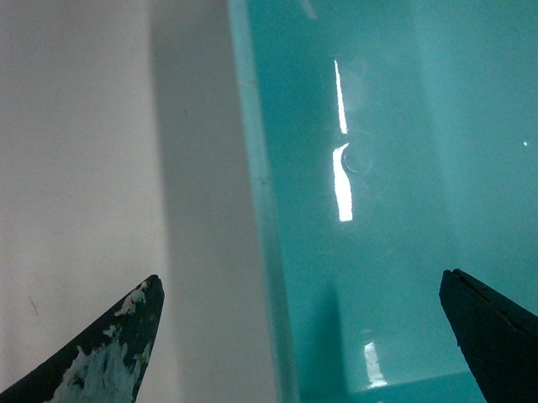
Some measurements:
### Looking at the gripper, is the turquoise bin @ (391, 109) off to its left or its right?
right

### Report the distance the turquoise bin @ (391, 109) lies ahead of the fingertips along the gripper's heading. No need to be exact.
approximately 10 cm

